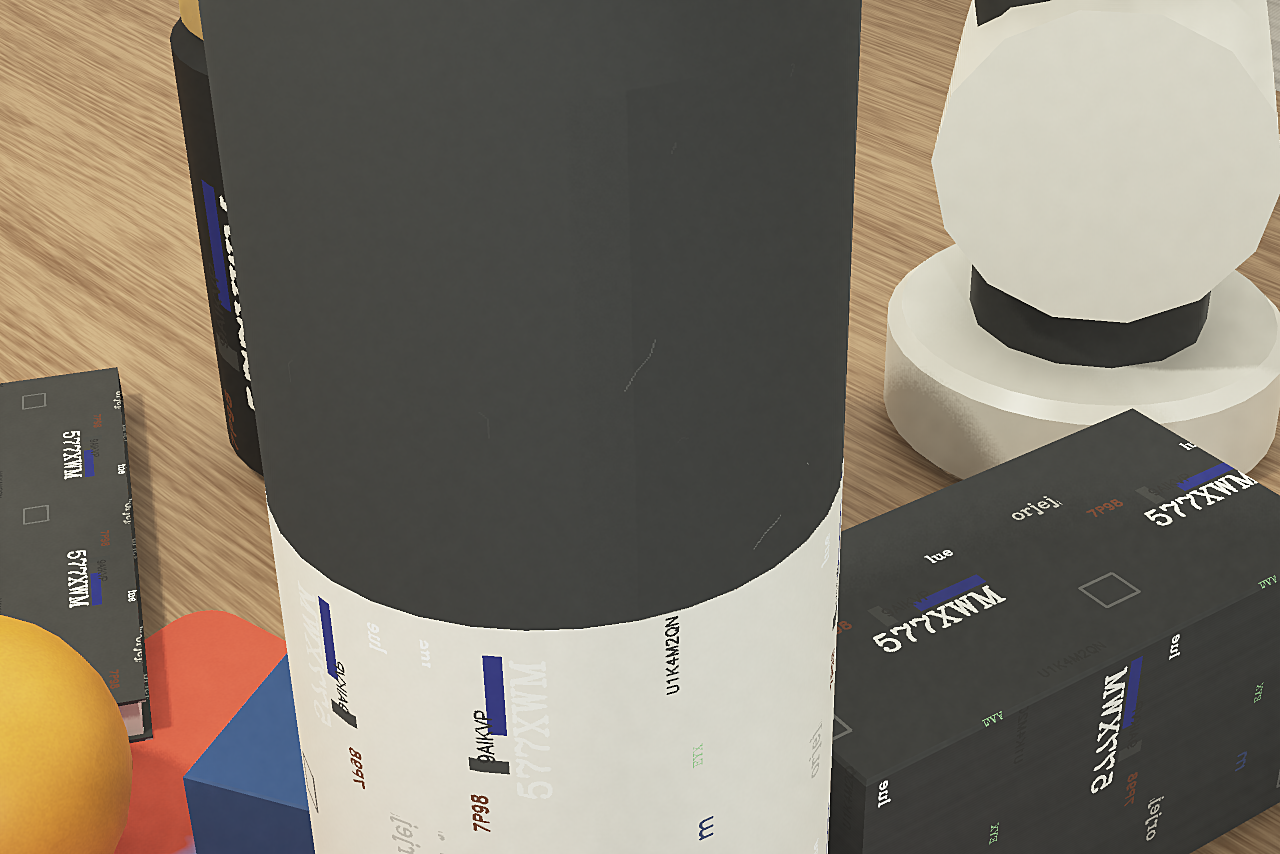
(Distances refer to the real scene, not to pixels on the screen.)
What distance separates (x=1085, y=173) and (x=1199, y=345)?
0.08 metres

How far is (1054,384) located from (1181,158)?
2.97 inches

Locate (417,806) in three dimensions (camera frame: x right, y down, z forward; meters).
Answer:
(-0.033, 0.056, 0.304)

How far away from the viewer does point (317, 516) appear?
286mm

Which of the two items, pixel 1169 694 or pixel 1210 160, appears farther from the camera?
pixel 1210 160

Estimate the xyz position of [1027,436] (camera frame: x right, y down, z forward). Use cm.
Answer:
(10.6, 0.3, 56.4)

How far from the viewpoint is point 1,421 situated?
0.60m

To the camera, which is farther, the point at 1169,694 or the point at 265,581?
the point at 265,581

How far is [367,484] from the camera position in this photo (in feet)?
0.90

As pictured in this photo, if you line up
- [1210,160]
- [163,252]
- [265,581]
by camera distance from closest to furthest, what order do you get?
1. [1210,160]
2. [265,581]
3. [163,252]

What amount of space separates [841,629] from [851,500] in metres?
0.17

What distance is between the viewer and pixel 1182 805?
44.7 cm

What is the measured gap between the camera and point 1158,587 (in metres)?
0.43

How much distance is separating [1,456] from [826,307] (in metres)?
0.37

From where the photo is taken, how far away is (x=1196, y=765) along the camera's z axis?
1.452ft

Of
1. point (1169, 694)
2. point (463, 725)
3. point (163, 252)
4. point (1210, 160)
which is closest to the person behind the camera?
point (463, 725)

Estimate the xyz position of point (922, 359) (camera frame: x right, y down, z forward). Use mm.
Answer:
(80, -19, 584)

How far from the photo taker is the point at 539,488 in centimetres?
26.8

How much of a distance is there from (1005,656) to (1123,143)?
172 millimetres

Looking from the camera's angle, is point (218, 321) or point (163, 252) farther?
point (163, 252)

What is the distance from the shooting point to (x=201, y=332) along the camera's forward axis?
67.1 centimetres

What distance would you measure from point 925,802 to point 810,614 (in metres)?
0.10

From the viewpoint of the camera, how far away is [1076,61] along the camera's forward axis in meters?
0.51
